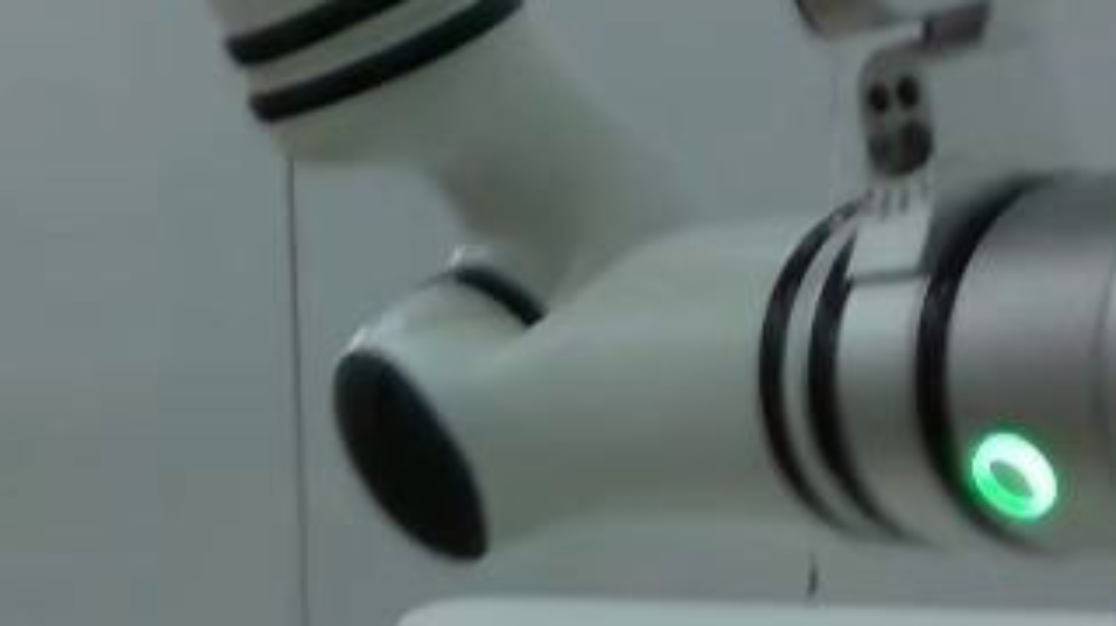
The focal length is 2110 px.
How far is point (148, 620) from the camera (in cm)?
158.1
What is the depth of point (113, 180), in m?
1.45
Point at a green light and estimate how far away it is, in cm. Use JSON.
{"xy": [1016, 473], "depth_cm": 30.9}
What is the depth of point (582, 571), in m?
1.37
